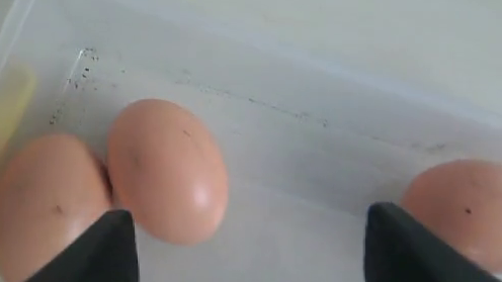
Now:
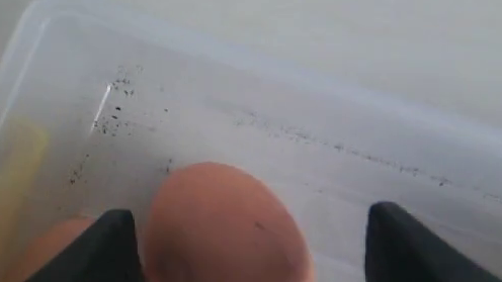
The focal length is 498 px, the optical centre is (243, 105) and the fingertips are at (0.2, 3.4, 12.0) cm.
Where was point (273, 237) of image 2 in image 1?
[197, 142]
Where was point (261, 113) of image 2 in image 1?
[195, 74]
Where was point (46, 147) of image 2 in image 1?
[34, 90]
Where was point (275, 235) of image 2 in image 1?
[199, 141]
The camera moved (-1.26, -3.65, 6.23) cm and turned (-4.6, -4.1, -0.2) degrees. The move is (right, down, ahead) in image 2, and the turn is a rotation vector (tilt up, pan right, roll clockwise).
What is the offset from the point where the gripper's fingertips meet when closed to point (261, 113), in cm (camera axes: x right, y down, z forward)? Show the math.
In image 1: (195, 74)
Lens distortion: small
Without the rotation = (195, 74) rotated by (4.6, 4.1, 0.2) degrees = (231, 34)
Shift in y = 34 - 113 = -79 px
Pixels from centre = 34 - 105 = -71 px
Depth = (focal length * move down - pixels from centre * move ahead) / shift = (498 * (-3.65) - (-71) * 6.23) / (-79) = (-1817.7 - (-442.33)) / (-79) = -1375.37 / (-79) = 17.4 cm
Right of the camera = (x - centre x) * depth / focal length = (261 - 243) * 17.4 / 498 = 0.6 cm
Down from the camera = (y - centre y) * depth / focal length = (113 - 105) * 17.4 / 498 = 0.3 cm
Offset = (right, down, depth) - fingertips = (0.6, 0.3, 17.4) - (0.2, 3.4, 12.0) = (0.4, -3.1, 5.4) cm
Between the fingers? no
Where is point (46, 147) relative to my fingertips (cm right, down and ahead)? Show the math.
In image 1: (34, 90)
Lens distortion: small
Without the rotation = (34, 90) rotated by (4.6, 4.1, 0.2) degrees = (74, 50)
Shift in y = 50 - 147 = -97 px
Pixels from centre = 50 - 105 = -55 px
Depth = (focal length * move down - pixels from centre * move ahead) / shift = (498 * (-3.65) - (-55) * 6.23) / (-97) = (-1817.7 - (-342.65)) / (-97) = -1475.05 / (-97) = 15.2 cm
Right of the camera = (x - centre x) * depth / focal length = (46 - 243) * 15.2 / 498 = -6.0 cm
Down from the camera = (y - centre y) * depth / focal length = (147 - 105) * 15.2 / 498 = 1.3 cm
Offset = (right, down, depth) - fingertips = (-6.0, 1.3, 15.2) - (0.2, 3.4, 12.0) = (-6.2, -2.1, 3.2) cm
Between the fingers? no
